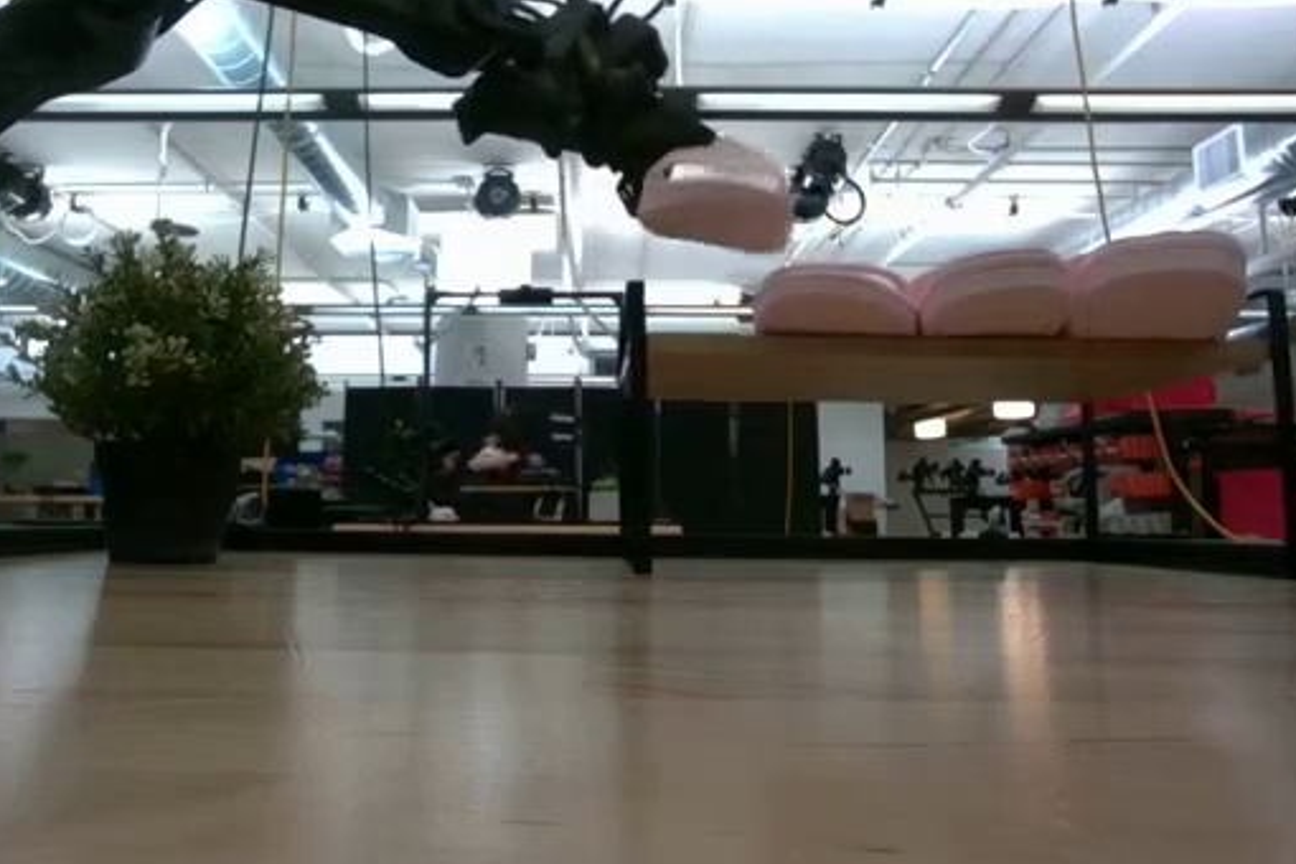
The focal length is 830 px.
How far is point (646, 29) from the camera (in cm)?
62.1
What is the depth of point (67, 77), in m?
0.484
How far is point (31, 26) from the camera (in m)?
0.458
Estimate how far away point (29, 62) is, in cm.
46.1
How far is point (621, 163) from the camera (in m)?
0.618
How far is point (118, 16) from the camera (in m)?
0.475
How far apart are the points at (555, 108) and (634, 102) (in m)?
0.061
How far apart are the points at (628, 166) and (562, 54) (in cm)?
10.6
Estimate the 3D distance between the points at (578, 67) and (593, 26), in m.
0.030
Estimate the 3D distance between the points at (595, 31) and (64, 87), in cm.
33.7
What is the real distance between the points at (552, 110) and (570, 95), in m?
0.065
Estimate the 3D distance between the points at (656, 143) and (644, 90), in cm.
4.1
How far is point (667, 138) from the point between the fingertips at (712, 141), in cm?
3.2
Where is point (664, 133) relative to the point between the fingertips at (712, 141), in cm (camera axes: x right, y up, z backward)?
-3.4, 0.6, -0.2
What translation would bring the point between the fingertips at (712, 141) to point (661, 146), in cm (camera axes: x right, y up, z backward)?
-3.5, -0.1, -0.7
